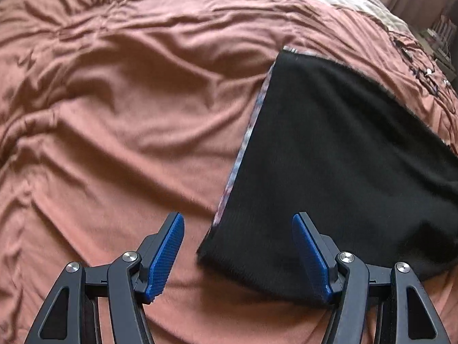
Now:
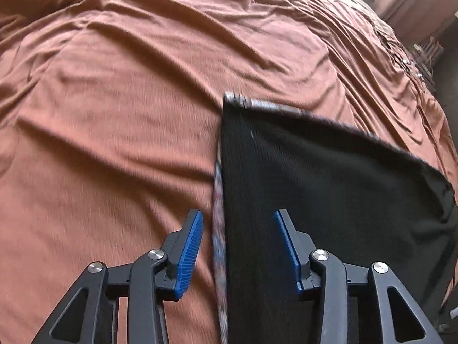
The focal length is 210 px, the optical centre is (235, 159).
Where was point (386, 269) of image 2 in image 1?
on the gripper
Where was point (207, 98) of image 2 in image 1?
[168, 332]
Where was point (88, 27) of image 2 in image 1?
[32, 207]
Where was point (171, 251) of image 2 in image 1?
on the gripper
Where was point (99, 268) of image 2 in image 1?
on the gripper
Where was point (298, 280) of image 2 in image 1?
on the gripper
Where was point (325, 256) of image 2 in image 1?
on the gripper
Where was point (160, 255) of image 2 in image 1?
on the gripper
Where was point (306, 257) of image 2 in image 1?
on the gripper
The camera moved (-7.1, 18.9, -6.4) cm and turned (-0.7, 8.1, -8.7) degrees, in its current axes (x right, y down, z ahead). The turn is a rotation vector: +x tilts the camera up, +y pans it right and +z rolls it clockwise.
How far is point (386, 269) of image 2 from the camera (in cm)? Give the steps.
Same point in image 1: it moves with the camera, so can't triangulate
Estimated depth ~ 5.9 cm
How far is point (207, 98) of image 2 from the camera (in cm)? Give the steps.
Same point in image 1: (168, 332)
Lens distortion: too large to triangulate
Estimated depth ~ 18.2 cm
